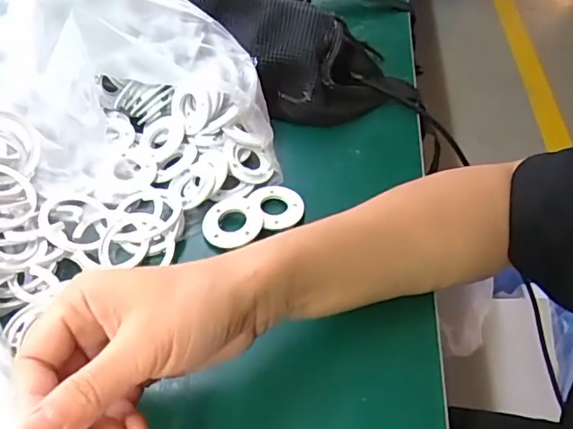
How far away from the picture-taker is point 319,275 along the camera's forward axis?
0.288 m

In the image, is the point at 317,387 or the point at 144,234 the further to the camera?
the point at 144,234

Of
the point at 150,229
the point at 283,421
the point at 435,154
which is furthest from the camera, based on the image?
the point at 435,154

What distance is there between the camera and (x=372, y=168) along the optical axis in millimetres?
475

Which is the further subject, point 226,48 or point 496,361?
point 496,361

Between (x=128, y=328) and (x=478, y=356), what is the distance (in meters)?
0.995

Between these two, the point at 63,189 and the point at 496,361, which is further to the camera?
the point at 496,361

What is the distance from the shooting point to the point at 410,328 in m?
0.339

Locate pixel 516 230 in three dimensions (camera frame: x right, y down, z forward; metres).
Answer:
(0.147, 0.010, 0.340)

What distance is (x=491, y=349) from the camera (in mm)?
1073

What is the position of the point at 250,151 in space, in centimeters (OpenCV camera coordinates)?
(-3.0, -5.3, 44.1)

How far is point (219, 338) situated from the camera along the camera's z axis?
24.1cm

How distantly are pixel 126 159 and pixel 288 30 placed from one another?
22.4cm

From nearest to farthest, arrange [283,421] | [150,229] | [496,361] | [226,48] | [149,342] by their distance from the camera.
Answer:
[149,342] → [283,421] → [150,229] → [226,48] → [496,361]

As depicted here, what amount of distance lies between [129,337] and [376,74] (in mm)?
422

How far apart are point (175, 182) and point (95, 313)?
0.194m

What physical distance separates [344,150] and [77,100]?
0.236 meters

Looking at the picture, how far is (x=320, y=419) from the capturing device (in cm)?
30.3

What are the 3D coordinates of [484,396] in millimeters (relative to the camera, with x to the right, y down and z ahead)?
(401, 369, 1086)

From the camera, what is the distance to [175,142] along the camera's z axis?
44.6cm

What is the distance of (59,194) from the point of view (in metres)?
0.393

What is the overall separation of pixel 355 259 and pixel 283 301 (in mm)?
51

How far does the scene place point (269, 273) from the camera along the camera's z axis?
10.31 inches
